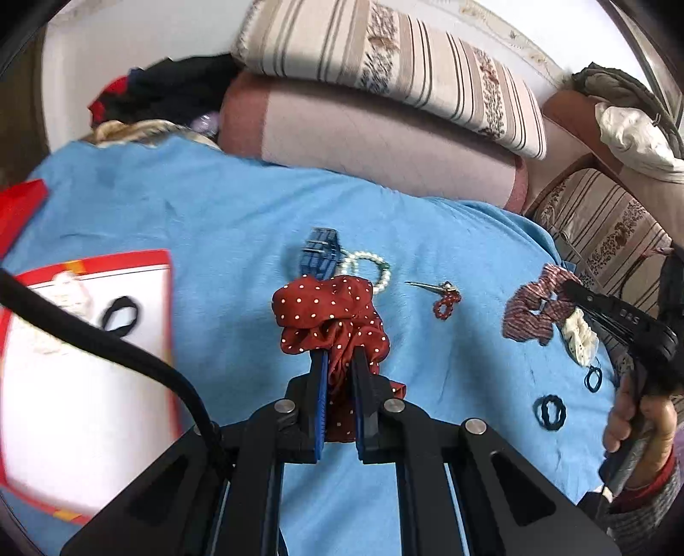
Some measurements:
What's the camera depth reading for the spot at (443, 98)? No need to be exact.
Roughly 374mm from the viewpoint.
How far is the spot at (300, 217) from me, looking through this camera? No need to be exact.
Roughly 361mm.
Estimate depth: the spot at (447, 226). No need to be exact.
465mm.
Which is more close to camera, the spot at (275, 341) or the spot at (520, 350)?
The spot at (275, 341) is closest.
